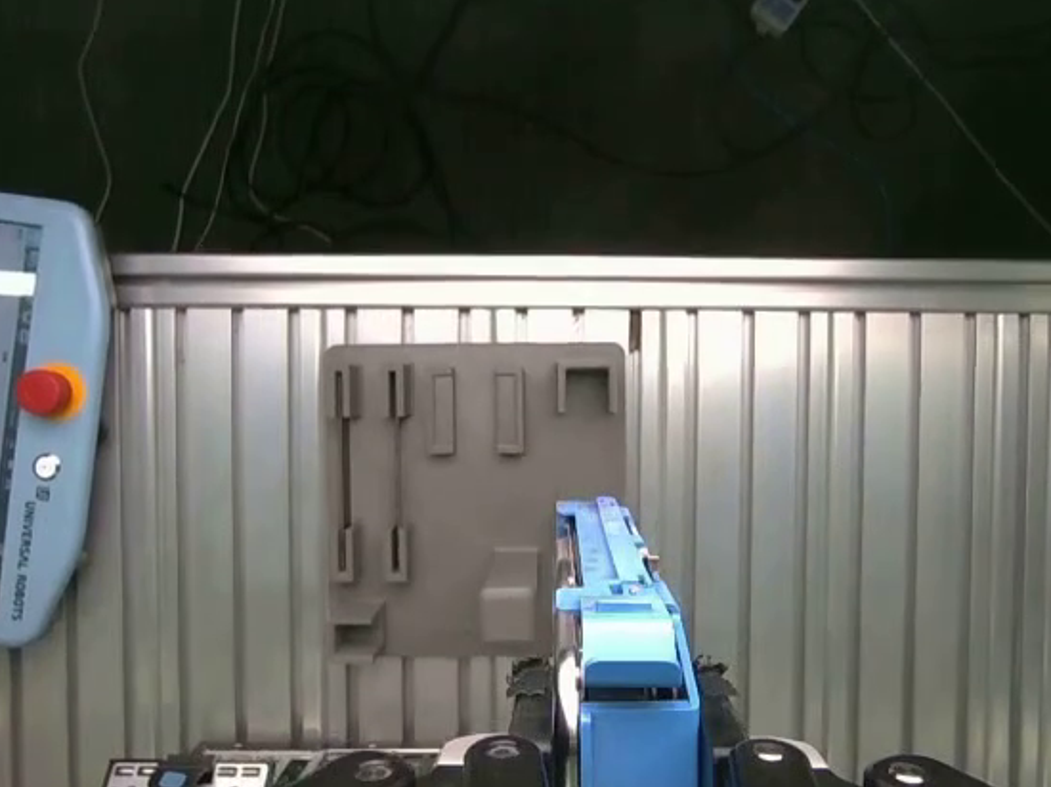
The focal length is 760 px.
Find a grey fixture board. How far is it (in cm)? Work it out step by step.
Pixel: (459, 444)
Edges: (472, 345), (479, 654)
Apparent span = √((479 - 472)² + (654 - 345)²) = 309 px
Physical span ≈ 21.5 cm
Depth = focal length · physical span / apparent span = 760 · 21.5 / 309 = 52.9 cm
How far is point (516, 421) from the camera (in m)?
0.511
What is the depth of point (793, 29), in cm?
133.4
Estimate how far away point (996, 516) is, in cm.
53.5
